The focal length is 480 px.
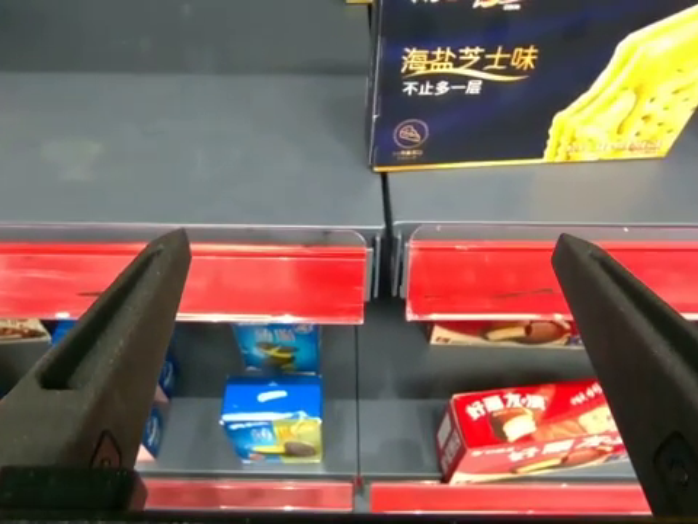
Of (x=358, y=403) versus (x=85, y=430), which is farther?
(x=358, y=403)

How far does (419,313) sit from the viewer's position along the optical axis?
227mm

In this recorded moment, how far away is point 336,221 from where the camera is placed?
225 millimetres

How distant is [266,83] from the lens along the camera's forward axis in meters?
0.302

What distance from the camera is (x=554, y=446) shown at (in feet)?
1.529

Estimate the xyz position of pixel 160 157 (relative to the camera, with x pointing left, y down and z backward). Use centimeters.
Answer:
(10.3, -5.7, -25.6)

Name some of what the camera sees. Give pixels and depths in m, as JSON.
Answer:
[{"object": "red rail", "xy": [272, 277], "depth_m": 0.224}, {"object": "dark blue cracker box", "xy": [547, 80], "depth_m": 0.208}]

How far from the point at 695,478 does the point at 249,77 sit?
0.303 meters

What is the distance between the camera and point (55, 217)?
0.746 ft

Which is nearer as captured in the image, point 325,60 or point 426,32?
point 426,32

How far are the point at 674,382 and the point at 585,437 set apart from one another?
1.441 feet

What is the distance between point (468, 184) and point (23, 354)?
62.3cm

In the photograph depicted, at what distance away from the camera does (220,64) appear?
0.319 metres

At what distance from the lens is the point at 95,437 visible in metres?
0.074

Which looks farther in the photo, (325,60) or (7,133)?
(325,60)

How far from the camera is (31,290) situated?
9.01 inches

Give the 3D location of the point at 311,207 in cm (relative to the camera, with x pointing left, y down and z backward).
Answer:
(1.8, -2.6, -23.1)

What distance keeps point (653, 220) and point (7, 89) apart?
0.381 m
